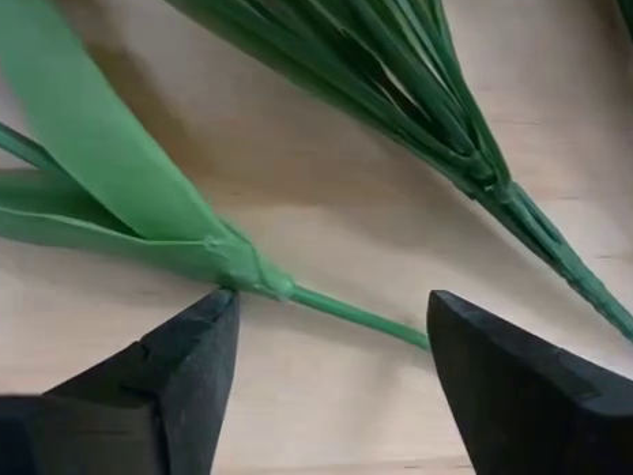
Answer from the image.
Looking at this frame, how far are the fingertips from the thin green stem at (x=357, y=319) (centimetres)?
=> Estimated at 1.0 centimetres.
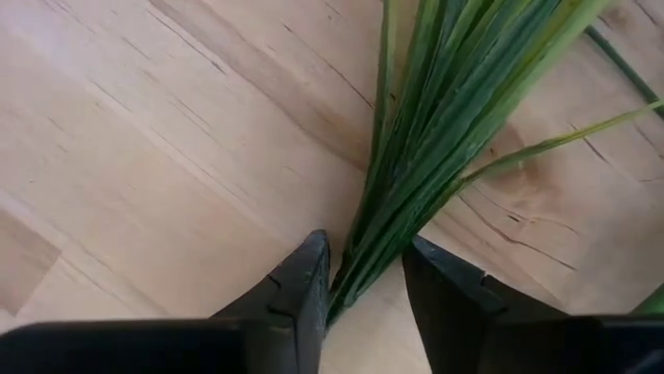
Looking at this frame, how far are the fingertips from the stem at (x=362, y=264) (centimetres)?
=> Estimated at 1.5 centimetres.
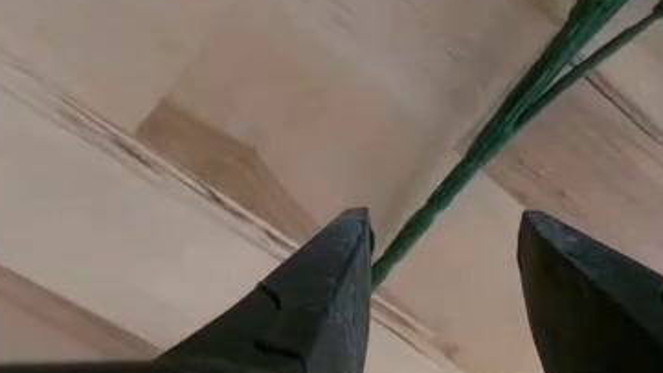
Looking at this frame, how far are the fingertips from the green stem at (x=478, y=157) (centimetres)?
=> Estimated at 4.7 centimetres.
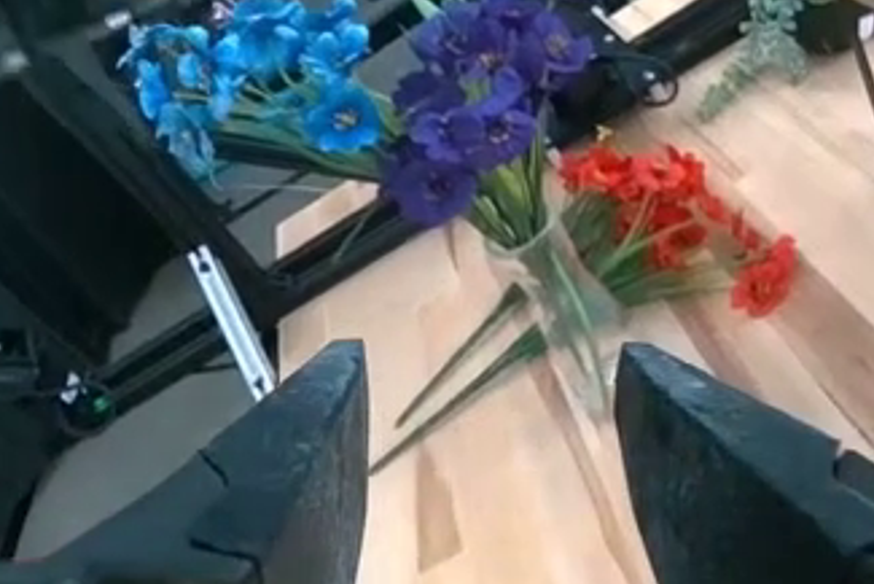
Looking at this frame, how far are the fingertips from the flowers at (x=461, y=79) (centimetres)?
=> Estimated at 26.7 centimetres.
